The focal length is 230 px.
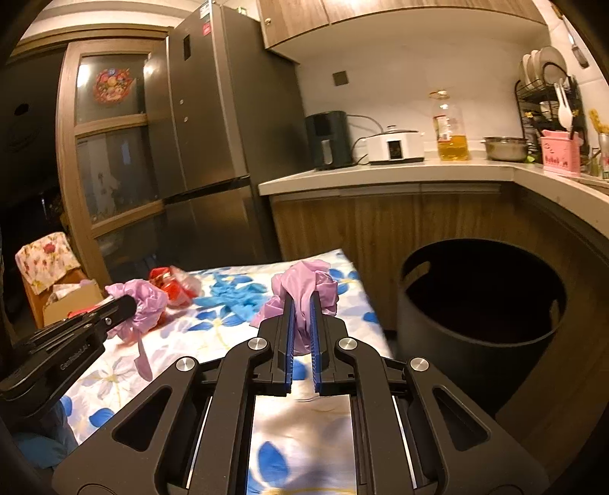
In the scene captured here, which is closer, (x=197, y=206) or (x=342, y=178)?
(x=342, y=178)

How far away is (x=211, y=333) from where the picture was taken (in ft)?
0.996

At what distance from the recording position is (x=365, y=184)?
29.81 inches

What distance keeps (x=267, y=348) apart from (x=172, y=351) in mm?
284

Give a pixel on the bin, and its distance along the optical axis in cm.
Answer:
(480, 304), 28.1 cm

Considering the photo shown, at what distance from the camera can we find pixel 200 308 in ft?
1.242

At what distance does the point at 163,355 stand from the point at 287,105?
127.1 cm

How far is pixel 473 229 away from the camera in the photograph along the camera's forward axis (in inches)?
24.34

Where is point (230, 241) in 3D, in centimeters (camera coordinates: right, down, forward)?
(-31.4, -0.2, 100.2)

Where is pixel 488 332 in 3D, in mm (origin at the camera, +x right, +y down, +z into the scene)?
(302, 145, 261)

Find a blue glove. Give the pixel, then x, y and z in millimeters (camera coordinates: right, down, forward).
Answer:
(232, 297), at (-115, 92, 368)

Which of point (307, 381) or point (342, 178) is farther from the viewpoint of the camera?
point (342, 178)

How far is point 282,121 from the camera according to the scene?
1089mm

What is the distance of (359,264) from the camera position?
2.893 feet

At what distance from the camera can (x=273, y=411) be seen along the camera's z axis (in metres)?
0.176

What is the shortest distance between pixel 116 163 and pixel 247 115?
0.881m

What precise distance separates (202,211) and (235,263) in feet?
0.962

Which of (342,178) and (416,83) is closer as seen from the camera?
(342,178)

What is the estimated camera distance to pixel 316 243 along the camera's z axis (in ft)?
3.104
